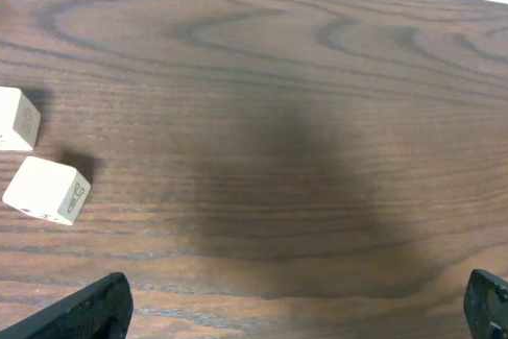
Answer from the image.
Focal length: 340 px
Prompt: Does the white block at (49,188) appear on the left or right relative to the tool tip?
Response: left

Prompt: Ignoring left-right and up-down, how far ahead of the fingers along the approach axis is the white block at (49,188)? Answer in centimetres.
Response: 10.7 cm

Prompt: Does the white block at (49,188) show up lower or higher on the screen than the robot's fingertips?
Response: higher

